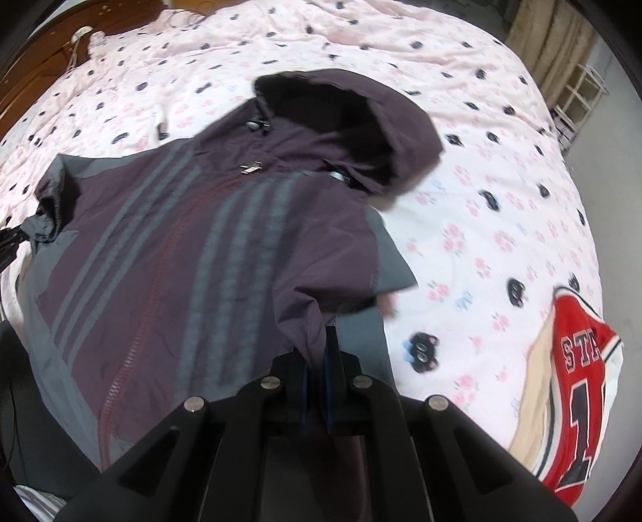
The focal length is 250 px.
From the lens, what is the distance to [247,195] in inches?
7.02

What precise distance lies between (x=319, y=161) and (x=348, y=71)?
0.344 ft

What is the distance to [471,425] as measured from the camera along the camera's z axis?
0.050m

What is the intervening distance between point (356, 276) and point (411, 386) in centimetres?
9.2

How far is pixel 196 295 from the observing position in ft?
0.496

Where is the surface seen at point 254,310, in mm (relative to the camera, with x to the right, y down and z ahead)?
(-36, 24, 146)

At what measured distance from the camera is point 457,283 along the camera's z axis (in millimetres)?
188

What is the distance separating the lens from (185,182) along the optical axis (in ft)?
0.603

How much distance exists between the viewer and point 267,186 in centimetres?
18.1

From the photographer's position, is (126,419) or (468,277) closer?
(126,419)

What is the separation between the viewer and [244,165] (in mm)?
202

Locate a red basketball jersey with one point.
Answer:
(578, 394)

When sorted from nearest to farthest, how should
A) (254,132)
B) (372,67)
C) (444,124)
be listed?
(254,132) < (444,124) < (372,67)

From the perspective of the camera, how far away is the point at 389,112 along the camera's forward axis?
17.5 cm

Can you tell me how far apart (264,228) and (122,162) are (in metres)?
0.212

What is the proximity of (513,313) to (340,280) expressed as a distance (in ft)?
0.606

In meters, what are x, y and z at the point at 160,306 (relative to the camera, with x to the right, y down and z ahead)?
(-0.107, 0.025, 0.149)

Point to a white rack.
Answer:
(578, 105)

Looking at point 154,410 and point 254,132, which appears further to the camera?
point 254,132
